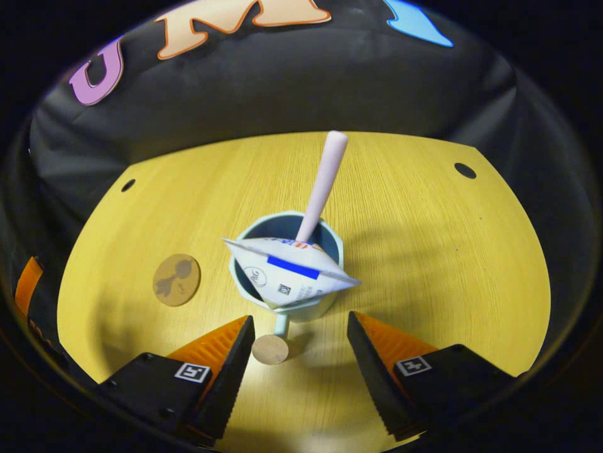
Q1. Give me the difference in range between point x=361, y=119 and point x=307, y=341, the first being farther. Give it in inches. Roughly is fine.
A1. 8 inches.

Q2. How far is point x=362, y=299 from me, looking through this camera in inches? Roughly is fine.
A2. 7 inches.

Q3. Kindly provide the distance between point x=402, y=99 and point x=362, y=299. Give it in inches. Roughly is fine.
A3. 18 inches.

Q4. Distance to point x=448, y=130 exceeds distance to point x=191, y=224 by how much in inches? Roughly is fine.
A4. 3 inches.

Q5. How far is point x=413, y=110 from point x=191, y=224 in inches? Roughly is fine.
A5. 21 inches.

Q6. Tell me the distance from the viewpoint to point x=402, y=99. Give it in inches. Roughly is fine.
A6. 13 inches.

